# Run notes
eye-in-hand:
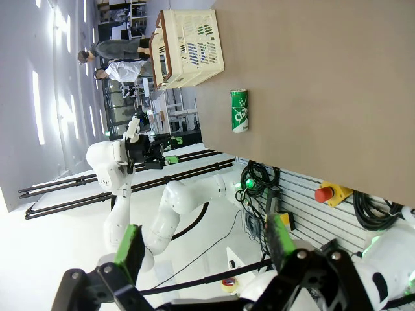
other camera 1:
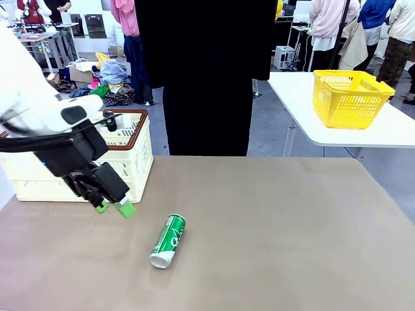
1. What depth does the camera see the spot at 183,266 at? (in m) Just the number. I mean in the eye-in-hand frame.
2.01
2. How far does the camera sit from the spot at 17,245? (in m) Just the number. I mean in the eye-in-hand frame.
1.42
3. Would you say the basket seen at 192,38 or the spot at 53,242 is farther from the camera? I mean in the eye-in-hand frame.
spot at 53,242
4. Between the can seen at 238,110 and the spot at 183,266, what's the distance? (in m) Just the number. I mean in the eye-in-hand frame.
1.76
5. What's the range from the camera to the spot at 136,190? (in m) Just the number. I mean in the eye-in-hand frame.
1.62
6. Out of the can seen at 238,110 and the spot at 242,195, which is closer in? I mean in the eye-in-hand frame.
can seen at 238,110
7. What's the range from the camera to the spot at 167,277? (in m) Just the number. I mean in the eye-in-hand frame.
1.98
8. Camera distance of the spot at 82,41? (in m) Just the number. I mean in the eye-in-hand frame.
5.35
